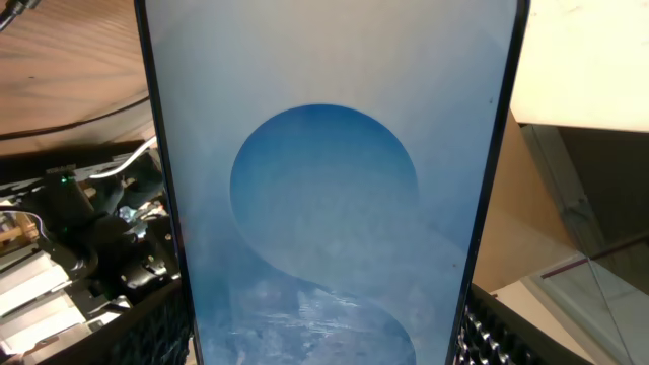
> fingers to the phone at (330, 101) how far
6 cm
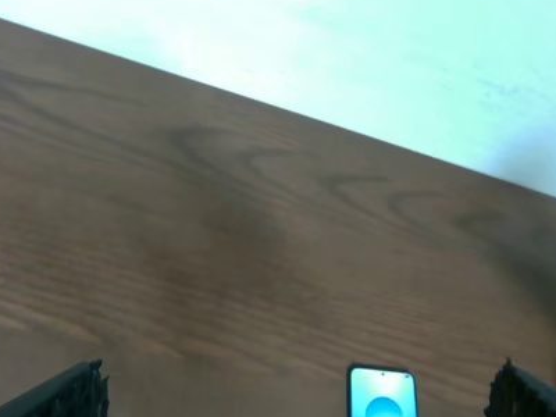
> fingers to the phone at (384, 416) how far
39 cm
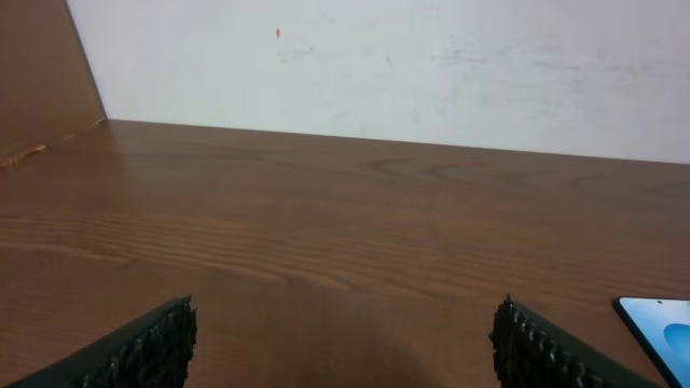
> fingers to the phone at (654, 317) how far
33 cm
